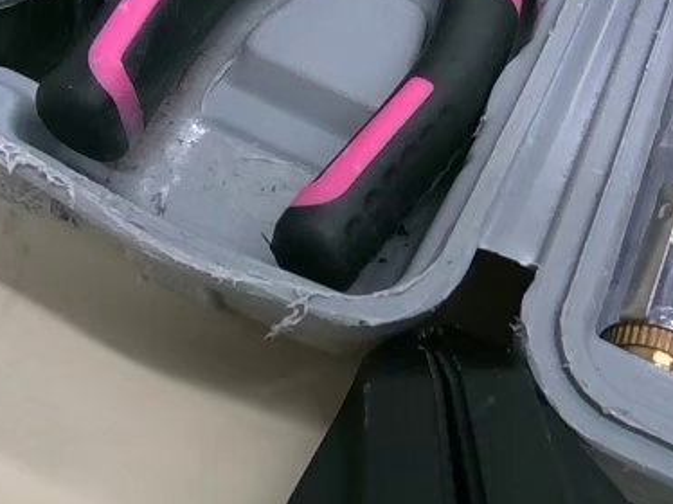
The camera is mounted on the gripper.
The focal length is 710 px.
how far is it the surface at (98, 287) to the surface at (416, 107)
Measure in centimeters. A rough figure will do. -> approx. 5 cm
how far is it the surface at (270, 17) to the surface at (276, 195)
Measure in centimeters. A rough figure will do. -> approx. 3 cm
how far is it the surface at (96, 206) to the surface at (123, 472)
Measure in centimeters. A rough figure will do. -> approx. 4 cm
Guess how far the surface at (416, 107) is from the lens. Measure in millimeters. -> approx. 98 mm
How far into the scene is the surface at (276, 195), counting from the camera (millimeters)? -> approx. 112 mm
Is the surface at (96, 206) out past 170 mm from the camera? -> no
